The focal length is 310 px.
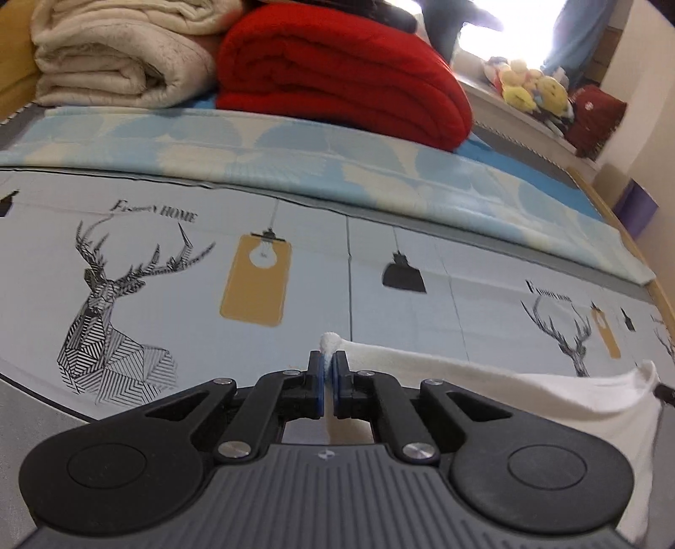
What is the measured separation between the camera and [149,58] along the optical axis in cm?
41.3

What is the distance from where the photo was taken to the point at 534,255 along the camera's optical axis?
505mm

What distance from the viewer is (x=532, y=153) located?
104.5cm

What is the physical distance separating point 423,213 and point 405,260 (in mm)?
115

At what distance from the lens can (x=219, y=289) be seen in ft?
0.979

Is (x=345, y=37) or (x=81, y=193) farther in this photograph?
(x=345, y=37)

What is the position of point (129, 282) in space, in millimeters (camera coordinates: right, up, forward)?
(-206, 1, 274)

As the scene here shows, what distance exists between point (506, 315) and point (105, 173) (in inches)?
24.31

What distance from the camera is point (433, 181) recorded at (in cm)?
54.8

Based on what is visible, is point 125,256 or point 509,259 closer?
point 125,256

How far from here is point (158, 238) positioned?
0.318 m

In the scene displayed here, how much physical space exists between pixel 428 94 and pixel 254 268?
49.9 cm

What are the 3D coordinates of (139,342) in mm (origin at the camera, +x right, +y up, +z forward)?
(-171, -52, 240)

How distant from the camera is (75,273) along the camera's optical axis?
258 mm

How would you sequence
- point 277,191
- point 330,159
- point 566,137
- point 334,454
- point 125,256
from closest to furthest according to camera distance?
point 334,454 → point 125,256 → point 277,191 → point 330,159 → point 566,137

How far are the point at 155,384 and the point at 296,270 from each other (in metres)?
0.186

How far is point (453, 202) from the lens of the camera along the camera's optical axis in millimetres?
510

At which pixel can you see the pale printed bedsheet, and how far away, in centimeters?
(295, 304), 31.1 centimeters
